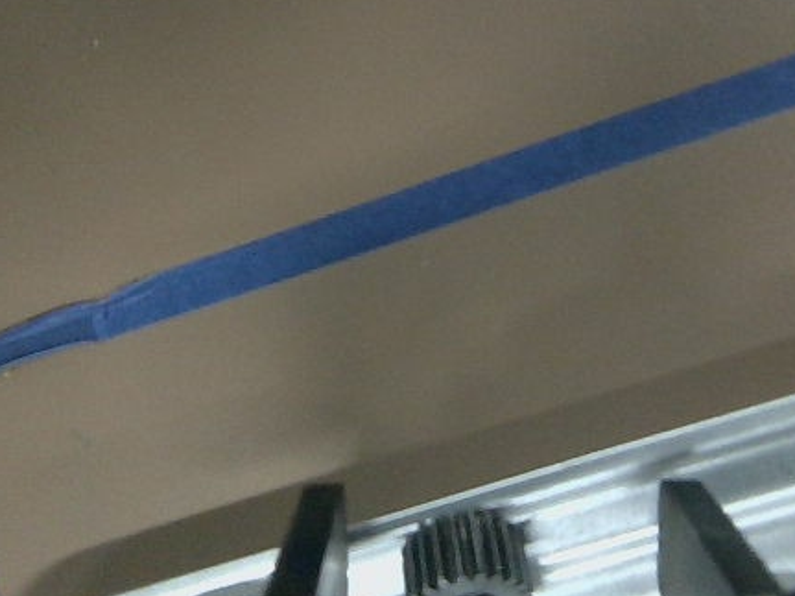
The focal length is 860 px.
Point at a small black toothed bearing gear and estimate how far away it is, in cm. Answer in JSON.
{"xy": [465, 565], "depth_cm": 14.9}
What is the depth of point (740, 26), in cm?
17.1
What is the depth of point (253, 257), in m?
0.179
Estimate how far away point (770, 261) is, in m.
0.162
